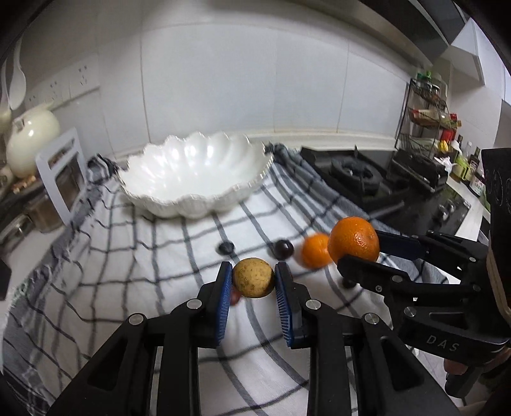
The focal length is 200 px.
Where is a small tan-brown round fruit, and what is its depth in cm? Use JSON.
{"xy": [253, 277], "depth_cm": 11.1}
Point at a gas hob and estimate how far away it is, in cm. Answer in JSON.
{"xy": [361, 179], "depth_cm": 30.5}
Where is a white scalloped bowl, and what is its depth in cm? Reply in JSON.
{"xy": [195, 176], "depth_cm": 39.6}
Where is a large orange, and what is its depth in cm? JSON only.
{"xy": [354, 238], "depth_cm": 13.1}
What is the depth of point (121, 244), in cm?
25.7
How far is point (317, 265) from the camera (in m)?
0.23
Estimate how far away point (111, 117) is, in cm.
33.0
